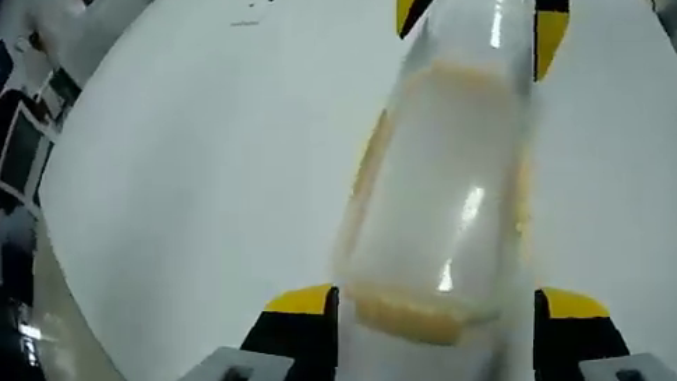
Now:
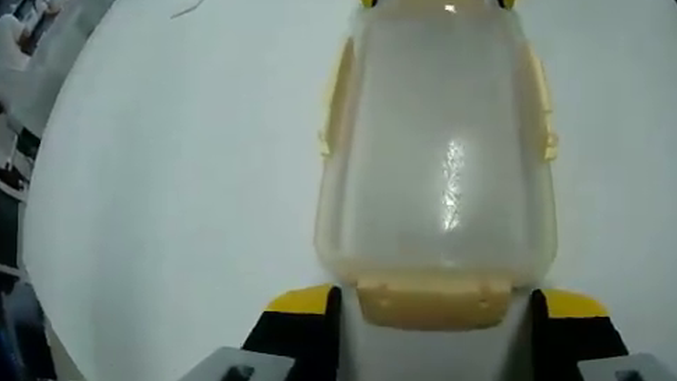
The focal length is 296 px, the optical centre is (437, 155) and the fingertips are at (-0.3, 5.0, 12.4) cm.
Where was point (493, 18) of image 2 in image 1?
[522, 86]
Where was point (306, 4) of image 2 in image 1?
[357, 50]
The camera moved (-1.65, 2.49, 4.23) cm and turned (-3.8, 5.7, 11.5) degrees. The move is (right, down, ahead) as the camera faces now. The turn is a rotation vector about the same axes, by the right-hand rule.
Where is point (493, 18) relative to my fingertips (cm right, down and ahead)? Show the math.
Match in image 1: (522, 86)
Lens distortion: too large to triangulate
Depth by eye ≈ 18.9 cm
Right of the camera ≈ 3.9 cm
Down from the camera ≈ -9.6 cm
From the fingertips = (right, down, depth) - fingertips = (3.9, -9.6, 18.9) - (-0.3, 5.0, 12.4) = (4.2, -14.6, 6.5) cm
Between the fingers? no
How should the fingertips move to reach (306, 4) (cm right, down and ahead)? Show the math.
Match in image 1: (357, 50)
Lens distortion: too large to triangulate
Depth by eye ≈ 20.3 cm
Right of the camera ≈ -10.8 cm
Down from the camera ≈ -12.4 cm
From the fingertips = (right, down, depth) - fingertips = (-10.8, -12.4, 20.3) - (-0.3, 5.0, 12.4) = (-10.5, -17.4, 7.9) cm
Between the fingers? no
